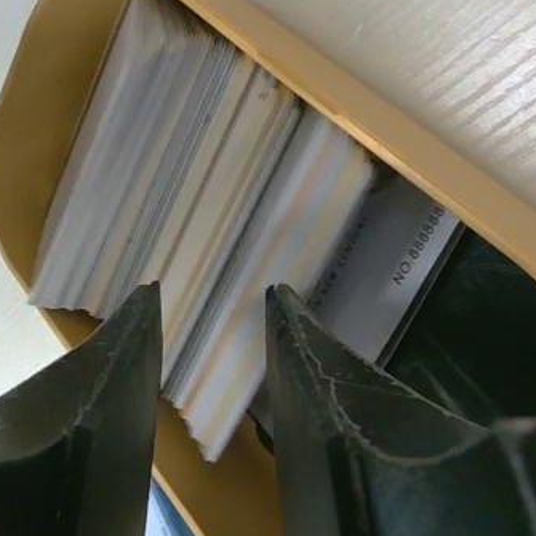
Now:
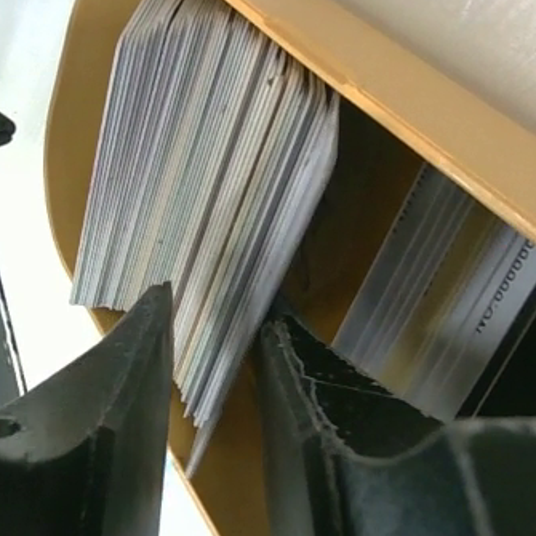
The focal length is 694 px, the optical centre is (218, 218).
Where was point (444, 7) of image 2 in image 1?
[339, 29]
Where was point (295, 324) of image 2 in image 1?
on the gripper
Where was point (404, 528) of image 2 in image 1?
on the gripper
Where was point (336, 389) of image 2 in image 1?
on the gripper
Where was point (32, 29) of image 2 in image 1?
out of view
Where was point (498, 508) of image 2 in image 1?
on the gripper
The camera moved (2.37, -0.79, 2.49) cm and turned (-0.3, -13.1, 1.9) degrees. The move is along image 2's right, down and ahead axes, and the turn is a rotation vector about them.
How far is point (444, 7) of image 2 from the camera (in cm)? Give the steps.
Match in image 1: (339, 29)
Lens distortion: small
With the camera's turn undone = (339, 29) rotated by (0.3, 13.1, -1.9) degrees = (506, 5)
Shift in x = 506 − 444 = 62 px
Pixels from centre = 506 − 218 = 288 px
Depth = (focal length × move right − pixels from centre × move ahead) ÷ shift = (694 × 2.37 − 288 × 2.49) ÷ 62 = (1644.78 − 717.12) ÷ 62 = 927.66 ÷ 62 = 15.0 cm
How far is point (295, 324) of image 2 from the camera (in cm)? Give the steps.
Match in image 1: it moves with the camera, so can't triangulate
Depth by eye ≈ 11.7 cm
